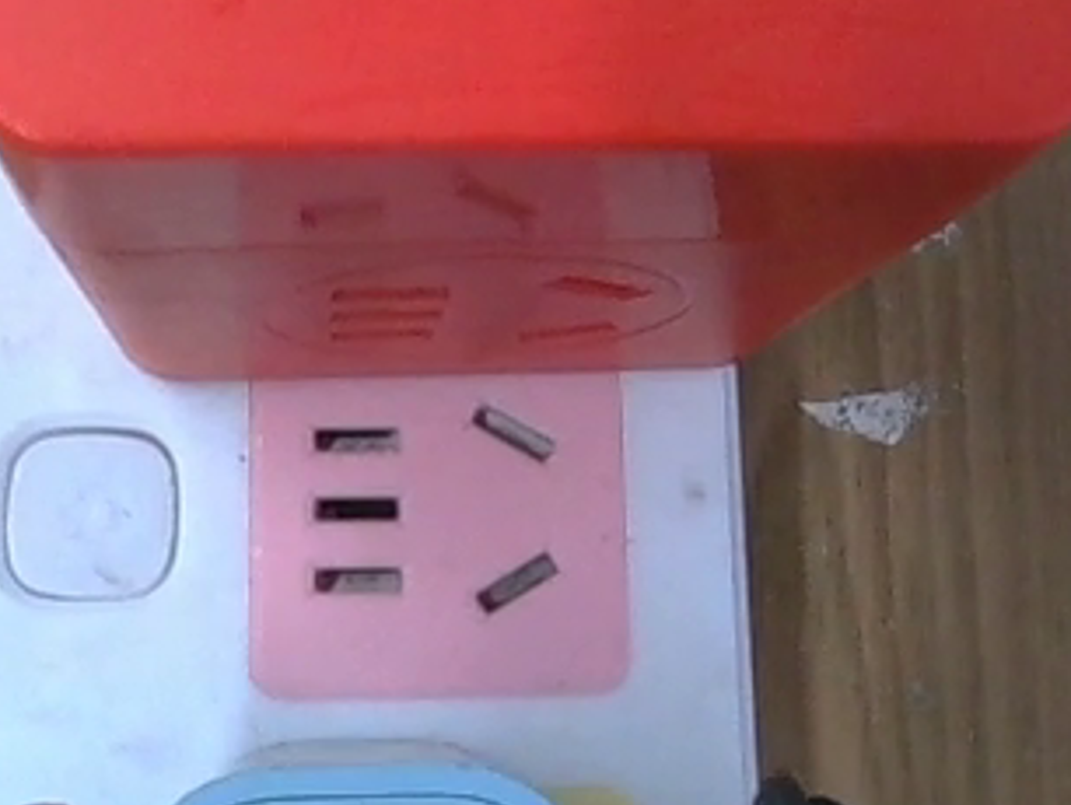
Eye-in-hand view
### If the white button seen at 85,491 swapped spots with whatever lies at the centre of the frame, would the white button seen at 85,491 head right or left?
right

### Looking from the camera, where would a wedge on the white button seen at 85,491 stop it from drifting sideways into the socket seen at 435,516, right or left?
right

